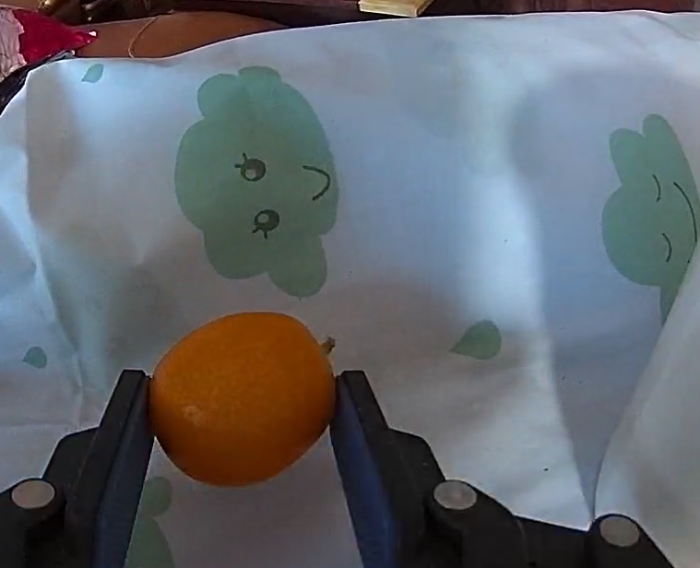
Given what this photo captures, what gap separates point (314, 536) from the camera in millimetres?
128

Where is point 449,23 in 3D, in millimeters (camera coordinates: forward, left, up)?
(169, -35, 83)

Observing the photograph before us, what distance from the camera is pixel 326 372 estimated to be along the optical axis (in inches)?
4.50

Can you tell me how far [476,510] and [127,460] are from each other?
5.7 cm

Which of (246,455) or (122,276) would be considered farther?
(122,276)

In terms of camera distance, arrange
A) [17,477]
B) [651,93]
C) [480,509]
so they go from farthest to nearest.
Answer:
[651,93] → [17,477] → [480,509]

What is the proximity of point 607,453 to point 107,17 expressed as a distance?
208.5 cm

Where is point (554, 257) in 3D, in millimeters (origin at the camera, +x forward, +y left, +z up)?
(150, -57, 6)

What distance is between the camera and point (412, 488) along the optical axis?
82 millimetres

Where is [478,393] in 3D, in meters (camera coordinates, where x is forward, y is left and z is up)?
(0.150, -0.035, -0.030)

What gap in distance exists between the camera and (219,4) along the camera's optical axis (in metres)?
1.262

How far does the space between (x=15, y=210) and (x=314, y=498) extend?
0.382 feet

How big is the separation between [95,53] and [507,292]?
1337 mm

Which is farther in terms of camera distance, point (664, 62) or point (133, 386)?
point (664, 62)

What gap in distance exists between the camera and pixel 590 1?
2.300 metres

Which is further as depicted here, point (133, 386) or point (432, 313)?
point (432, 313)

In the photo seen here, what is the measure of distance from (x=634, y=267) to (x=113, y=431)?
13.8 centimetres

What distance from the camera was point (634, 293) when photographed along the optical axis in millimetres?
148

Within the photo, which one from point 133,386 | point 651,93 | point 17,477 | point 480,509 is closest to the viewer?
point 480,509

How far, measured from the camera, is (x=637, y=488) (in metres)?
0.103

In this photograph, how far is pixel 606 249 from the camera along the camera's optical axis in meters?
0.148

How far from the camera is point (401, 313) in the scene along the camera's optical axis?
0.157 metres

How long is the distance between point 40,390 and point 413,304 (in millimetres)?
116
